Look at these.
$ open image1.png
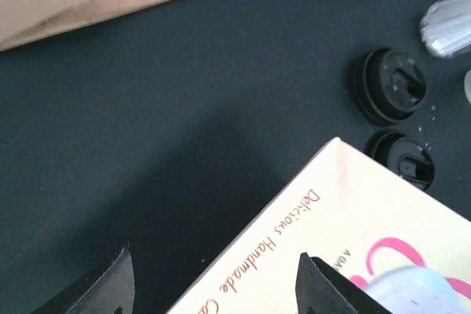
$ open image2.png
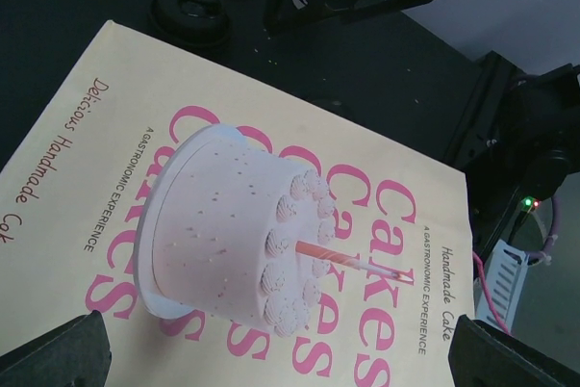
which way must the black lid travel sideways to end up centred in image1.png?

left

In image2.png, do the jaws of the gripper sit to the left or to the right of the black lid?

right

